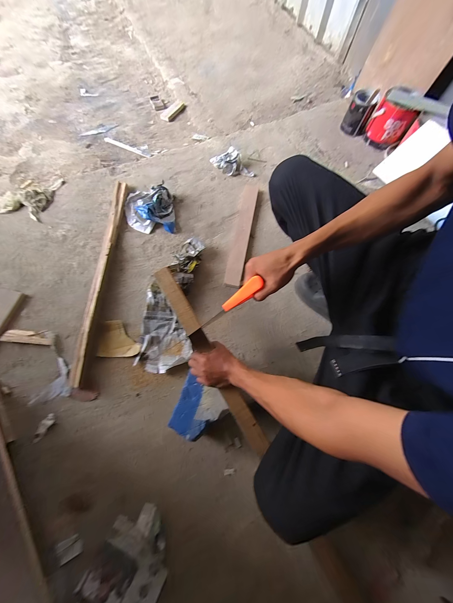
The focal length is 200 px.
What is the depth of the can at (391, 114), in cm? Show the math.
Edge pixels: (410, 89), (374, 148)
True size: about 30.6 cm
Apparent size = sqrt((410 - 374)^2 + (148 - 89)^2) = 69 px
Depth = focal length * true size / apparent size = 200 * 30.6 / 69 = 88.7 cm
